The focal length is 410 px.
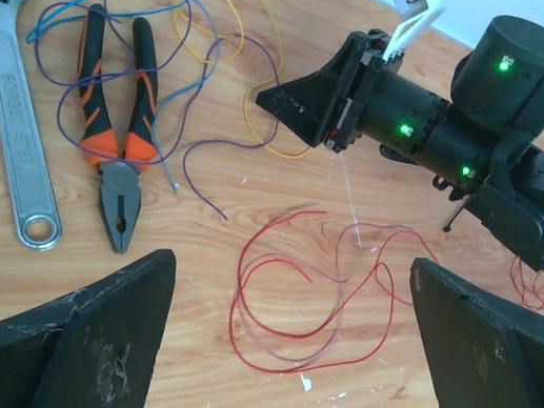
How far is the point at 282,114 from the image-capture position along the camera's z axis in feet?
1.253

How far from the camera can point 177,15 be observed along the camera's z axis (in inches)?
15.47

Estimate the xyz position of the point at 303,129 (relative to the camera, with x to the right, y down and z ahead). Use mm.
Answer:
(29, -67, 372)

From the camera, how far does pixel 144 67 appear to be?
1.107 feet

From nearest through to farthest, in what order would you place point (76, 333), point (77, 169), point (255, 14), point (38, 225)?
1. point (76, 333)
2. point (38, 225)
3. point (77, 169)
4. point (255, 14)

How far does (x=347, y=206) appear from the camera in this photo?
44.1cm

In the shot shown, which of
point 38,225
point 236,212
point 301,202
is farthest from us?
point 301,202

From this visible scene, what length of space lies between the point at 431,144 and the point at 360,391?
0.243 m

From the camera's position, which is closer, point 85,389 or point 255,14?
point 85,389

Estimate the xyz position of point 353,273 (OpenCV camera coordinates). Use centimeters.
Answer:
(8.4, 7.2, 42.0)

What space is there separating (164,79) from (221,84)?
55 millimetres

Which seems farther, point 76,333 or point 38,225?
point 38,225

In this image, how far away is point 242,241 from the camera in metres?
0.366

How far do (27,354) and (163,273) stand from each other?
6.9 cm

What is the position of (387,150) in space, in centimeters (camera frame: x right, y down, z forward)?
(10.2, -4.7, 35.7)

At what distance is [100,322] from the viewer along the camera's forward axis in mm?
95

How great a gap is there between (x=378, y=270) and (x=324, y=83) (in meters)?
0.209

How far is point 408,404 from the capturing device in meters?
0.413

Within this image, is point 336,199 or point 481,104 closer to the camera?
point 481,104

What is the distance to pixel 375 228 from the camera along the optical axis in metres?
0.453

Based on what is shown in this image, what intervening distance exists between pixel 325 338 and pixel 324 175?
0.543 feet

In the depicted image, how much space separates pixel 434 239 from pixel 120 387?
46.2 cm

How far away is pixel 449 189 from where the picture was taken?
53.9 centimetres
